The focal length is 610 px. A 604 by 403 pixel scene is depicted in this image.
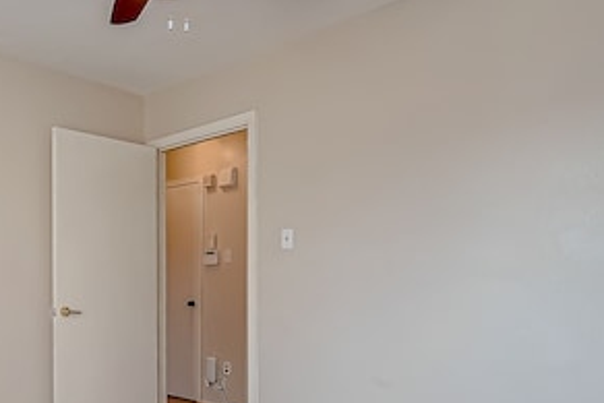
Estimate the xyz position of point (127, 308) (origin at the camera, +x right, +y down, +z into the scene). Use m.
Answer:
(-1.14, 0.70, 3.77)

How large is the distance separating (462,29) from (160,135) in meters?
2.06

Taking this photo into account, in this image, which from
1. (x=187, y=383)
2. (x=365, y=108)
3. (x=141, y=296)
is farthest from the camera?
(x=187, y=383)

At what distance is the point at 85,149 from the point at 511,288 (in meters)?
2.47

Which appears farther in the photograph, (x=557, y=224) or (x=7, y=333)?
(x=7, y=333)

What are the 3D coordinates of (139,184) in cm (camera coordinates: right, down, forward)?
(-110, -11, 394)

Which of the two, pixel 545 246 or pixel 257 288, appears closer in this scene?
pixel 545 246

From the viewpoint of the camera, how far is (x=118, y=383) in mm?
3669

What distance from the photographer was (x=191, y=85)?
3.94 metres

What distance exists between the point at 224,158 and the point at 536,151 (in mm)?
2969

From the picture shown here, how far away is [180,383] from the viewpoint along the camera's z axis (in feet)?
17.4

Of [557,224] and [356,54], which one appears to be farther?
[356,54]

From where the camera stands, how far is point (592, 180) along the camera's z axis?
2534 mm

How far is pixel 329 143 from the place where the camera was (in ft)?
10.7

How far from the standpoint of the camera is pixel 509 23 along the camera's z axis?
276 cm

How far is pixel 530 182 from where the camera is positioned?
267cm

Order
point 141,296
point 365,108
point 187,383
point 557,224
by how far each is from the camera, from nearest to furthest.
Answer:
point 557,224, point 365,108, point 141,296, point 187,383

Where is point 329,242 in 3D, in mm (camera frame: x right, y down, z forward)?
(120, 218, 3207)

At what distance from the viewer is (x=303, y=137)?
337 centimetres

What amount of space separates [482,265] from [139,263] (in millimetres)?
2154

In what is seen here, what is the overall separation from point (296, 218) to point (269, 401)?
1.04 m

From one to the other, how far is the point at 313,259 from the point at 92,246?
1.39 m

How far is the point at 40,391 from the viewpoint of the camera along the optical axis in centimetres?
333
